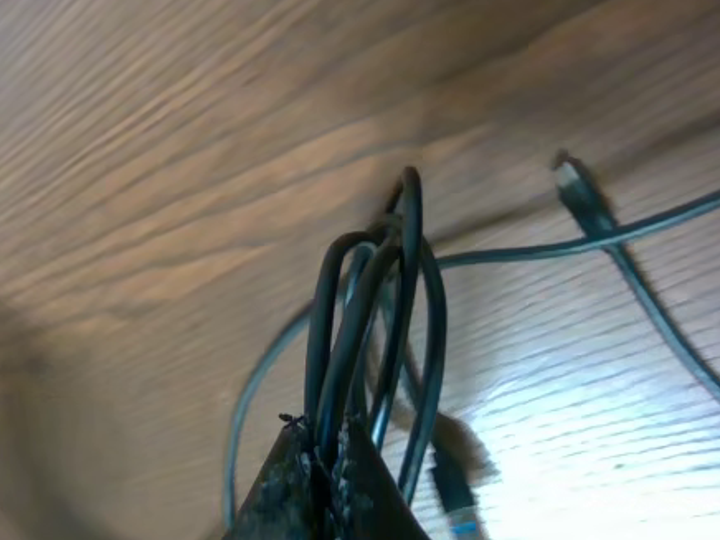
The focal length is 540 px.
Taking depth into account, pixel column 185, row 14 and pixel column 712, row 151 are twenty-one centimetres apart.
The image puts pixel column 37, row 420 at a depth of thirty centimetres.
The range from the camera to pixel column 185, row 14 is twenty-four centimetres.
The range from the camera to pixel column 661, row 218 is nineteen centimetres.
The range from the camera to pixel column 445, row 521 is twenty-two centimetres.
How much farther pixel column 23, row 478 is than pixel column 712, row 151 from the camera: fourteen centimetres.
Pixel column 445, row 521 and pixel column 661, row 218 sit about fourteen centimetres from each other.
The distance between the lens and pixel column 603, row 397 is twenty centimetres.
